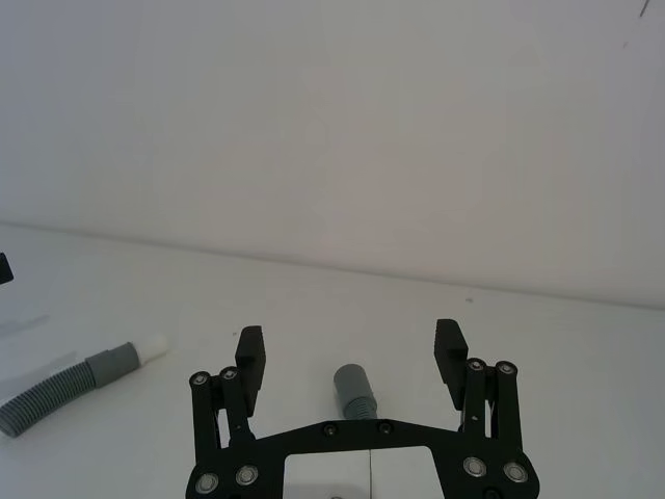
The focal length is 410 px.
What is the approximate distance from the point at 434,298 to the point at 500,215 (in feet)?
0.418

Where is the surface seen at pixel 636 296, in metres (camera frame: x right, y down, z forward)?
(0.382, 0.060, 0.511)

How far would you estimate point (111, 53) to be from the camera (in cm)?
47.0

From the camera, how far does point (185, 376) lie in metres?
0.358

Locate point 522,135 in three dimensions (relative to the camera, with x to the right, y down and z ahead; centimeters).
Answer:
(20.3, -12.4, 44.0)

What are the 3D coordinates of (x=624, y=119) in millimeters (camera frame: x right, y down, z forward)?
(299, -135, 417)

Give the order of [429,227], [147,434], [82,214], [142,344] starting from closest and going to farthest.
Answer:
[147,434]
[142,344]
[429,227]
[82,214]

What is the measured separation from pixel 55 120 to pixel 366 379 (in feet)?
1.686

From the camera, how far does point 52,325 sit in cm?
42.1

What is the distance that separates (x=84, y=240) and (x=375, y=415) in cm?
49.4

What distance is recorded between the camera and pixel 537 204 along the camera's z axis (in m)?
0.475

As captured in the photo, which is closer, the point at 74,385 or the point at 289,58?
the point at 74,385

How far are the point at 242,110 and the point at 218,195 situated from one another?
0.397ft

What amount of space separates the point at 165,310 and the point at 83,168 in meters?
0.260

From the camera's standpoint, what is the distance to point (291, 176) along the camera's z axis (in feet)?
1.673

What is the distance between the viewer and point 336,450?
4.50 inches

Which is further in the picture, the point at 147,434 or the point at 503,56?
the point at 503,56

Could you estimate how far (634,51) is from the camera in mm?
387

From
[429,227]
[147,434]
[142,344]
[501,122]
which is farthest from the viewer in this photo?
[429,227]

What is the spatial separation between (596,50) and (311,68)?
28.4 centimetres

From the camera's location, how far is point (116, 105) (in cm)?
50.1

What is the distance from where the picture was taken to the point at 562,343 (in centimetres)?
41.3

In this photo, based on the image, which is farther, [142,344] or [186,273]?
[186,273]
